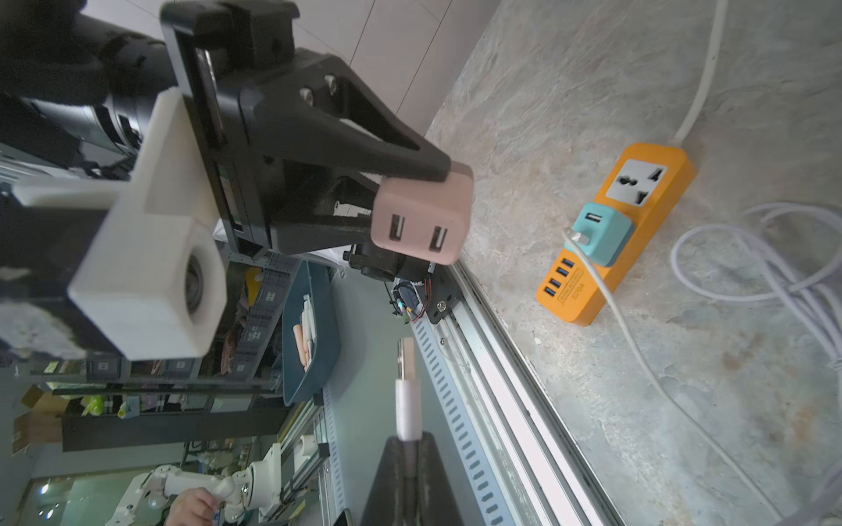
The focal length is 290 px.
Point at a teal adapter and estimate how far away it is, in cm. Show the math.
Position in the image: (603, 229)
Edge pixels: (577, 218), (622, 247)
Size in the image = sqrt((622 - 577)**2 + (247 - 218)**2) = 54 px
Real size ~ 4.6 cm
Depth = focal length * real size / size in the image = 290 * 4.6 / 54 = 24.7 cm
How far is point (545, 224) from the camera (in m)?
0.36
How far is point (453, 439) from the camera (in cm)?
40.8
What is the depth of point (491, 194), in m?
0.44
